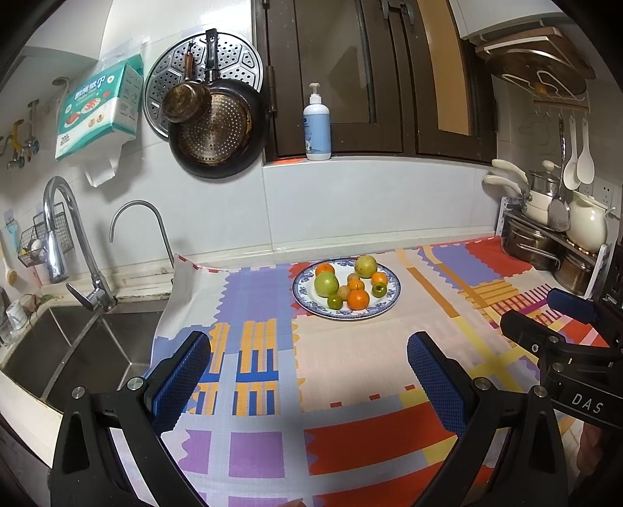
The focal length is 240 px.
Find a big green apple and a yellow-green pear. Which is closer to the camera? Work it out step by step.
Big green apple: at (326, 284), depth: about 43.7 cm
Yellow-green pear: at (365, 266), depth: about 48.4 cm
Depths: 43.7 < 48.4
Closer: big green apple
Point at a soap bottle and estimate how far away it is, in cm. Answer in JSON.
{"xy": [317, 125], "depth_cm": 45.2}
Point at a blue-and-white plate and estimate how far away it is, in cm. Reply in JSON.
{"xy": [393, 300], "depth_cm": 40.8}
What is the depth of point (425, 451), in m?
0.18
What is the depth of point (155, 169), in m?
0.44
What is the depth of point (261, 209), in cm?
52.4
